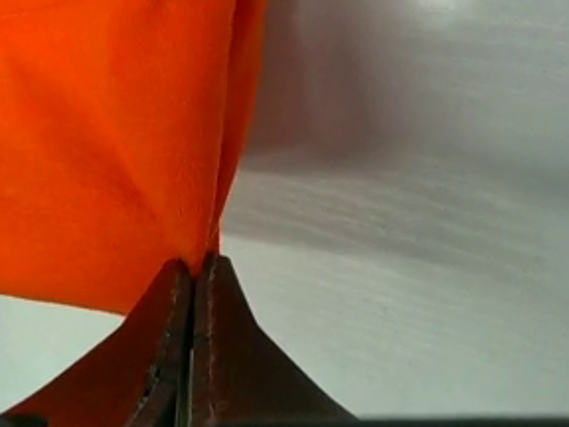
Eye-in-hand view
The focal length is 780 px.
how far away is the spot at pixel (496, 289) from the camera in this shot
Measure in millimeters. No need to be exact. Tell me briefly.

179 millimetres from the camera.

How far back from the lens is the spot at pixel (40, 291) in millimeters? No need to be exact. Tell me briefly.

Close to 199 millimetres.

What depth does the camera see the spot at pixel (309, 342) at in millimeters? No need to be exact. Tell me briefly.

About 219 millimetres.

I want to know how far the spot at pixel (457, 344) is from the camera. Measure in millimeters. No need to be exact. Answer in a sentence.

I'd estimate 193 millimetres.

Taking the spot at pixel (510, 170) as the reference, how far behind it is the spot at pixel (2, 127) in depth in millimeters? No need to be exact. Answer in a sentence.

The spot at pixel (2, 127) sits 37 millimetres further back.

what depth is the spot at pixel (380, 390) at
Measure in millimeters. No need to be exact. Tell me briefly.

Estimated at 214 millimetres.

